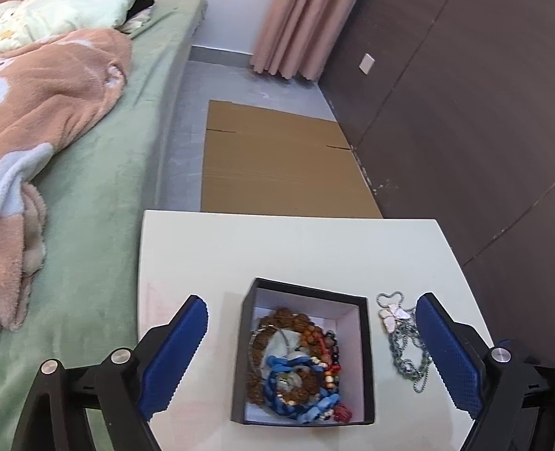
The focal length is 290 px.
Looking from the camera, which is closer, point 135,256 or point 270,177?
point 135,256

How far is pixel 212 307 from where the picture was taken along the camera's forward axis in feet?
0.849

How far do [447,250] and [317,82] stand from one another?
1620 mm

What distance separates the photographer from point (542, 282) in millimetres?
465

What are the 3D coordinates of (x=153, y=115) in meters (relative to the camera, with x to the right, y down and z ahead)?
(-0.211, -0.181, 0.422)

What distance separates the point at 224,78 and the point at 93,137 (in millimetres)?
1282

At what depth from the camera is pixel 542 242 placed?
47.6 centimetres

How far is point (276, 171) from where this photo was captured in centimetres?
108.2

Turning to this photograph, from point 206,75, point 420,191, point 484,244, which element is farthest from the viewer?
point 206,75

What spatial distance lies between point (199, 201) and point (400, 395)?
79.9cm

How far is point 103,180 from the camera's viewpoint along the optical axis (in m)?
0.306

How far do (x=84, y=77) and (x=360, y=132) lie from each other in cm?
117.3

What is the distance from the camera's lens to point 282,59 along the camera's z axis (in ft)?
4.713

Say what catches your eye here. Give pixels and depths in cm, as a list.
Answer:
- white table (290, 242): 33.2 cm
- green sheet (91, 182): 29.8 cm
- dark wood wall (518, 107): 51.8 cm
- black jewelry box (303, 292): 24.0 cm
- pale butterfly charm (396, 317): 30.5 cm

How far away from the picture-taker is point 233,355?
0.238 metres

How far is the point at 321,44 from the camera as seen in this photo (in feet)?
4.525

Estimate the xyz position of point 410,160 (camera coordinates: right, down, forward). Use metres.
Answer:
(0.485, -0.242, 0.955)

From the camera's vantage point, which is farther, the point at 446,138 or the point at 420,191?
the point at 420,191
